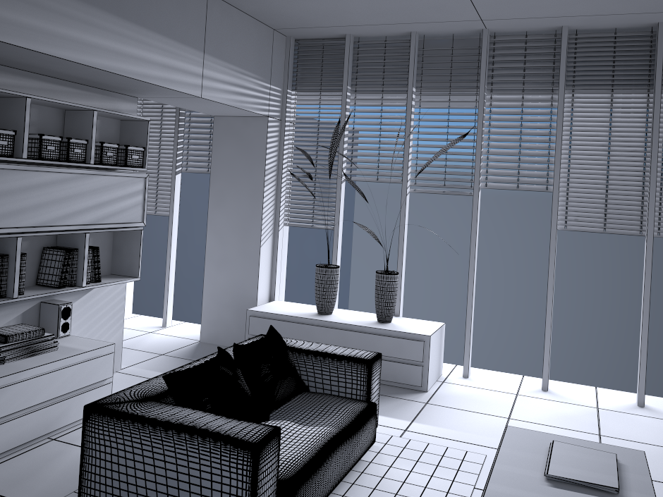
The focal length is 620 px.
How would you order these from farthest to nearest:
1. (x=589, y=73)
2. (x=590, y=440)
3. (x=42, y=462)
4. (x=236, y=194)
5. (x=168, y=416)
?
1. (x=236, y=194)
2. (x=589, y=73)
3. (x=590, y=440)
4. (x=42, y=462)
5. (x=168, y=416)

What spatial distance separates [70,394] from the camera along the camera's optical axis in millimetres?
3955

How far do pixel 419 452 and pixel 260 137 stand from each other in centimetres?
323

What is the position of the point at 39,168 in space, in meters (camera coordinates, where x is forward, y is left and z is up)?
(3.81, 1.79, 0.49)

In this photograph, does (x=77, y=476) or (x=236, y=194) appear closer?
(x=77, y=476)

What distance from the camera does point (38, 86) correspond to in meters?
4.09

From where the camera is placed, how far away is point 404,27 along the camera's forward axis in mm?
5370

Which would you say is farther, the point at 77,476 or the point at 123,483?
the point at 77,476

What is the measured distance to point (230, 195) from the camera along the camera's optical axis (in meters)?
6.02

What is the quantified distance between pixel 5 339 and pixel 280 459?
1.86 meters

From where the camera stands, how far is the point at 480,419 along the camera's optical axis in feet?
14.9

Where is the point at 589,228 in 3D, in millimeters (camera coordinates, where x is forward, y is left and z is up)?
(5191, -2161, 167)

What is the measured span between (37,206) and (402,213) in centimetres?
305

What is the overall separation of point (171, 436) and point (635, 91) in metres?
4.40

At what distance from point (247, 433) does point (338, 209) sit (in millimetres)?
3466

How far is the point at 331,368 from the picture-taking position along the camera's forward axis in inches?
155

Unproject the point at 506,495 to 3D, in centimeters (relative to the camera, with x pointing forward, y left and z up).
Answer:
(259, -70, -98)

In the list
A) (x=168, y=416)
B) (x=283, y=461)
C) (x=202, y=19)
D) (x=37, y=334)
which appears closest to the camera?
(x=168, y=416)

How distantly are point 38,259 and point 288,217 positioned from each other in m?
2.54

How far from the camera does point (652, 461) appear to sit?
399cm

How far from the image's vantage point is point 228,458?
259cm

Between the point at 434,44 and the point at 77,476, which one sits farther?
the point at 434,44

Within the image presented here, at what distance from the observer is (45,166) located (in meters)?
3.88
